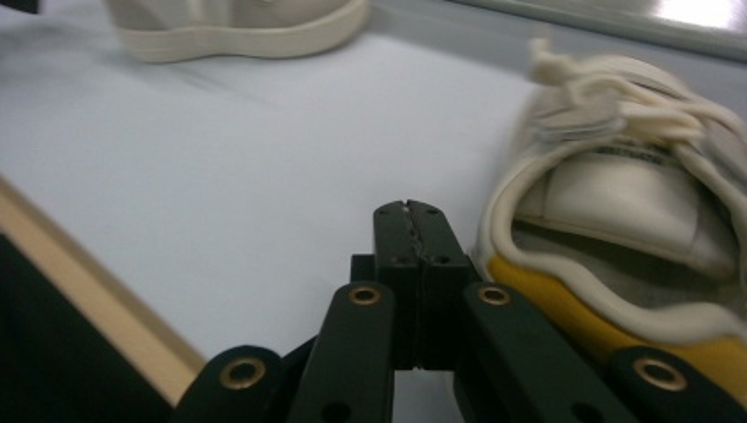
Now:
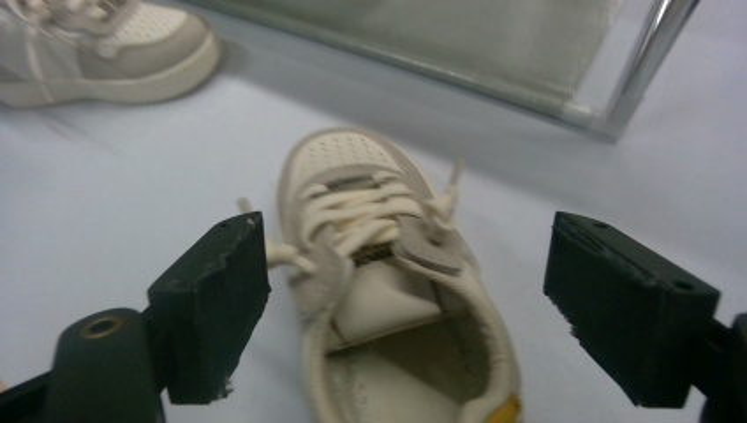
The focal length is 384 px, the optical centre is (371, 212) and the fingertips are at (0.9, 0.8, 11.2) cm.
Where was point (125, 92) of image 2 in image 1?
[272, 43]
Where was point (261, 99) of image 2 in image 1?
[419, 55]
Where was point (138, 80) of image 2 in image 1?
[290, 28]
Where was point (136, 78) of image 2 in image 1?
[288, 26]
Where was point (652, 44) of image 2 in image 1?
out of view
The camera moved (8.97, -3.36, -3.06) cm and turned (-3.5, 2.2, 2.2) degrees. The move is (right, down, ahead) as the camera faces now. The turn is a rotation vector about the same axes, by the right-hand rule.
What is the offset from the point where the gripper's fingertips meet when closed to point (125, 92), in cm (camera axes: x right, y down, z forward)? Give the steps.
Match in image 1: (272, 43)
Lens distortion: small
With the camera's turn undone = (272, 43) rotated by (3.5, -2.2, -2.2) degrees = (246, 17)
Parallax in x = 246 − 125 = 121 px
Pixels from centre = 246 − 371 = -125 px
Depth = (focal length × move right − pixels from centre × move ahead) ÷ parallax = (384 × 8.97 − (-125) × (-3.06)) ÷ 121 = (3444.48 − 382.5) ÷ 121 = 3061.98 ÷ 121 = 25.3 cm
Right of the camera ≈ -16.4 cm
Down from the camera ≈ -8.0 cm
From the fingertips = (right, down, depth) − fingertips = (-16.4, -8.0, 25.3) − (0.9, 0.8, 11.2) = (-17.3, -8.8, 14.1) cm
Between the fingers? no
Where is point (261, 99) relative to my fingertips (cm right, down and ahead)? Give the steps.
Match in image 1: (419, 55)
Lens distortion: small
With the camera's turn undone = (419, 55) rotated by (3.5, -2.2, -2.2) degrees = (399, 26)
Parallax in x = 399 − 261 = 138 px
Pixels from centre = 399 − 371 = 28 px
Depth = (focal length × move right − pixels from centre × move ahead) ÷ parallax = (384 × 8.97 − 28 × (-3.06)) ÷ 138 = (3444.48 − (-85.68)) ÷ 138 = 3530.16 ÷ 138 = 25.6 cm
Right of the camera = (x − centre x) × depth ÷ focal length = (261 − 371) × 25.6 ÷ 384 = -7.3 cm
Down from the camera = (y − centre y) × depth ÷ focal length = (99 − 212) × 25.6 ÷ 384 = -7.5 cm
From the fingertips = (right, down, depth) − fingertips = (-7.3, -7.5, 25.6) − (0.9, 0.8, 11.2) = (-8.2, -8.3, 14.4) cm
Between the fingers? no
